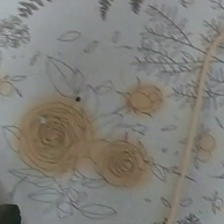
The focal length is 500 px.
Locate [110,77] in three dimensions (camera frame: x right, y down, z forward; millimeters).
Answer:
(0, -19, 290)

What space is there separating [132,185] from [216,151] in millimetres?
54

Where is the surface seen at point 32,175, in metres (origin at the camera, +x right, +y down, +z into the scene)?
(-0.044, 0.036, 0.283)

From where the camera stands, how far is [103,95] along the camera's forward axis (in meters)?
0.29

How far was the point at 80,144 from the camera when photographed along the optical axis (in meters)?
0.29

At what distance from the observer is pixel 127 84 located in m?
0.29

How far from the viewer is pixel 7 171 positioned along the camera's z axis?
281 mm

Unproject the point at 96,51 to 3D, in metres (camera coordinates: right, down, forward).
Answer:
(-0.008, -0.034, 0.290)

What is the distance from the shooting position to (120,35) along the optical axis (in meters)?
0.29

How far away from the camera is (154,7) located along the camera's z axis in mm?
295

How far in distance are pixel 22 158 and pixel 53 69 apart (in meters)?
0.05

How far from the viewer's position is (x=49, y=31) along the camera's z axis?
288 millimetres

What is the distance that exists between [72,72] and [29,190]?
70mm

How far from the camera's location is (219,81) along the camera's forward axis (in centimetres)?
29.7

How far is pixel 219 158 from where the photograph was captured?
0.29 m
